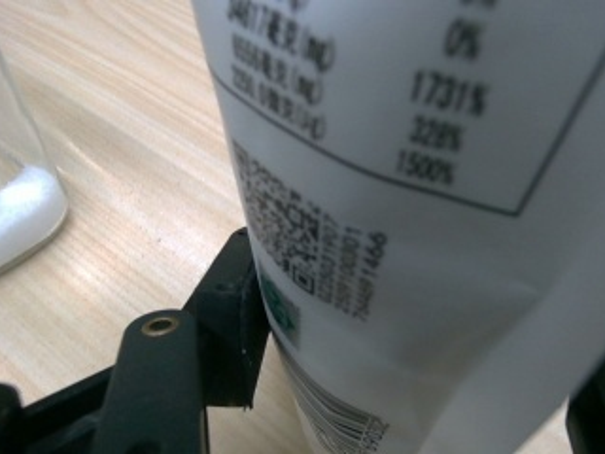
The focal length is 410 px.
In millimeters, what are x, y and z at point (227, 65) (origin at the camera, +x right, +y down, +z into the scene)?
(-9, -19, 49)

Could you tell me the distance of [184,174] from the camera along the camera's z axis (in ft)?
0.580

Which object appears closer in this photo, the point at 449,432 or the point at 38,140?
the point at 449,432

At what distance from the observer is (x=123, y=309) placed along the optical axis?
13.7cm

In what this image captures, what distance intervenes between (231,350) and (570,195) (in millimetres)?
62

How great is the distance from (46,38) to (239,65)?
0.236 metres

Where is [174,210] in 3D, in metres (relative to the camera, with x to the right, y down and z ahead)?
(-0.049, -0.006, 0.164)

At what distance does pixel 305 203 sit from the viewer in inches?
2.05

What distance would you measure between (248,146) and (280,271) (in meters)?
0.020

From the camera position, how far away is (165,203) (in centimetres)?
16.6

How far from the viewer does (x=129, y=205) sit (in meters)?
0.163

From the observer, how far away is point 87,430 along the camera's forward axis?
66 mm

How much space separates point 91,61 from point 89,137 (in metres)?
0.061

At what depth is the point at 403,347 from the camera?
61 mm

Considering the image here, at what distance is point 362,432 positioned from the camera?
0.259 ft

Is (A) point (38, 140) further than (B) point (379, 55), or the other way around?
(A) point (38, 140)

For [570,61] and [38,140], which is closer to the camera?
[570,61]
